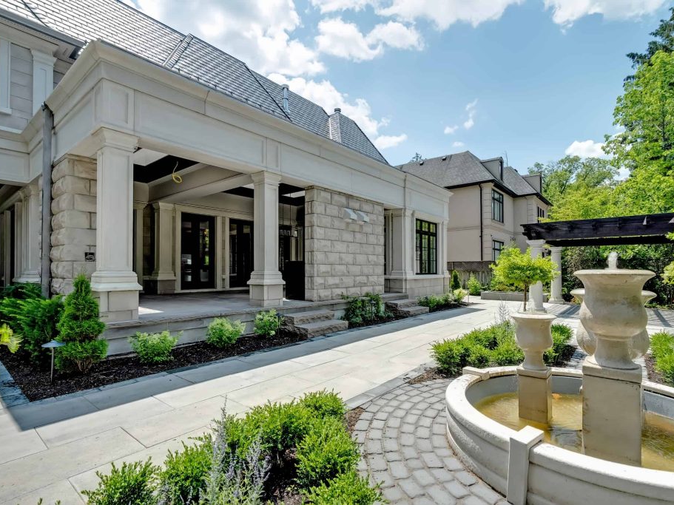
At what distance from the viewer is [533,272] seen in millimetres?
8754

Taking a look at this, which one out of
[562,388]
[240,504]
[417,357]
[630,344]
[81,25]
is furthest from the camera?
[81,25]

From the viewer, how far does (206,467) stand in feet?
6.97

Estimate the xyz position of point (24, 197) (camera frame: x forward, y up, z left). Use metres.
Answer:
(8.87, 1.36, 7.68)

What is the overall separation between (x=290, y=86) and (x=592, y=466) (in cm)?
1391

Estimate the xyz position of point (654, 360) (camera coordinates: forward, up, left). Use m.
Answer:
(5.47, -1.76, -5.18)

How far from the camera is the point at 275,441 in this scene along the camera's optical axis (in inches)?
103

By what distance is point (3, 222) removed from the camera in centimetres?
1126

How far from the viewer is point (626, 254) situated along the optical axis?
1493cm

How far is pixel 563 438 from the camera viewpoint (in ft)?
9.88

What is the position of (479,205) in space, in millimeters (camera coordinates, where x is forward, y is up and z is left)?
(19907, 2718, -8297)

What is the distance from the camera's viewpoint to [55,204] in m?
6.73

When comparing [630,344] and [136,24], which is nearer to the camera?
[630,344]

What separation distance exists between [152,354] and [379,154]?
37.8ft

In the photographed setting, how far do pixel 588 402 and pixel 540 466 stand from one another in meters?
0.75

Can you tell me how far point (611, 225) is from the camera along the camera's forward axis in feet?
34.0

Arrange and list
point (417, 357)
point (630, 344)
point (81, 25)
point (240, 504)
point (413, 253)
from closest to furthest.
point (240, 504) < point (630, 344) < point (417, 357) < point (81, 25) < point (413, 253)

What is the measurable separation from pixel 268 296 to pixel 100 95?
4.63 m

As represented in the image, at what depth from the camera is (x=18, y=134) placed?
8.27m

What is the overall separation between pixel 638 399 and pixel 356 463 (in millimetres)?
2068

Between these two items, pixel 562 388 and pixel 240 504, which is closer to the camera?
pixel 240 504

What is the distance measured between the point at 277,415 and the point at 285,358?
3.14 m

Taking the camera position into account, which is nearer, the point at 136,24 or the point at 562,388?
the point at 562,388
